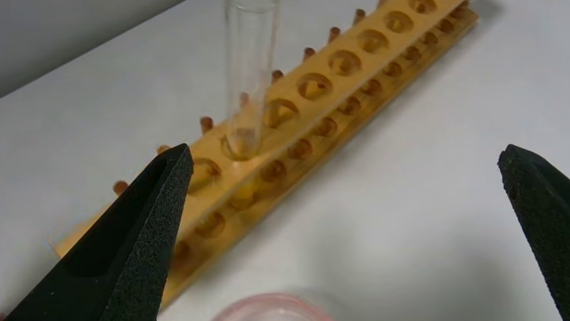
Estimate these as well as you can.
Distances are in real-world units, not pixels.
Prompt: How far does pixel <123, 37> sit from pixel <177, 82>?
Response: Close to 76 mm.

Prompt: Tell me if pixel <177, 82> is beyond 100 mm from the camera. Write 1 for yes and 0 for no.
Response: 1

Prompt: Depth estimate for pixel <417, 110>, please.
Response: Pixel <417, 110> sits about 354 mm away.

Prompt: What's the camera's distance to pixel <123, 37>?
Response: The depth is 383 mm.

